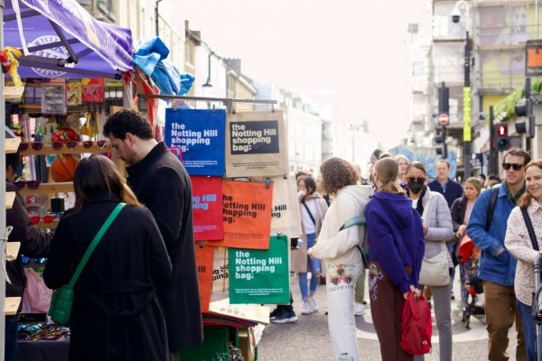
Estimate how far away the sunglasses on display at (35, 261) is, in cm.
646.1
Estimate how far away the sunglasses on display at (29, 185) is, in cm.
653.1
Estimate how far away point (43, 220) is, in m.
6.598
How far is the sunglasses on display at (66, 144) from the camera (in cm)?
659.8
